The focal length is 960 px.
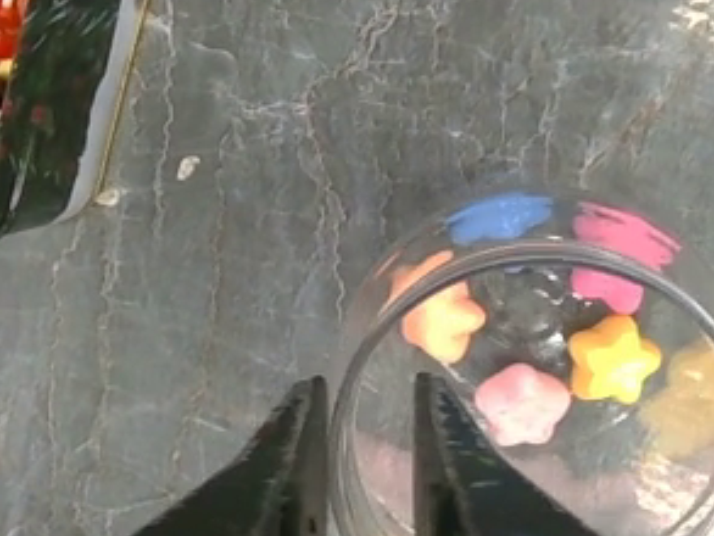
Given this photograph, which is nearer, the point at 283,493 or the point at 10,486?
the point at 283,493

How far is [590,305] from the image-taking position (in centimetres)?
22.6

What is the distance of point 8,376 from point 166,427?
5.1cm

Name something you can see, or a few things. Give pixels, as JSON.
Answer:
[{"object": "small clear jar", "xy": [712, 495]}]

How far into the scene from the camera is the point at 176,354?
0.277 meters

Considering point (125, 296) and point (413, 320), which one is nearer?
point (413, 320)

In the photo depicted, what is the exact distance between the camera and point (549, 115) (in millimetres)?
248

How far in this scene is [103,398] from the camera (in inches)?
11.14

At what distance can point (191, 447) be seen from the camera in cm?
28.0

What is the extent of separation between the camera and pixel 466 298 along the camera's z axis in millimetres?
231

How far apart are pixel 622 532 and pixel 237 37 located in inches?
6.48

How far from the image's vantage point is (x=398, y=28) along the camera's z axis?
0.251 metres

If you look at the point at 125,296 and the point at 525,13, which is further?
the point at 125,296

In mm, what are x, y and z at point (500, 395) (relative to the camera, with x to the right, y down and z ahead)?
(35, 31, 234)

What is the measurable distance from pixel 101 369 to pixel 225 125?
0.081 meters

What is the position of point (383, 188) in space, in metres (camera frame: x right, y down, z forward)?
(0.007, -0.021, 0.258)

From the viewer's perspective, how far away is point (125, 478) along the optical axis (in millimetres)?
286

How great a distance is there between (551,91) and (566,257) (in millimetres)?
49
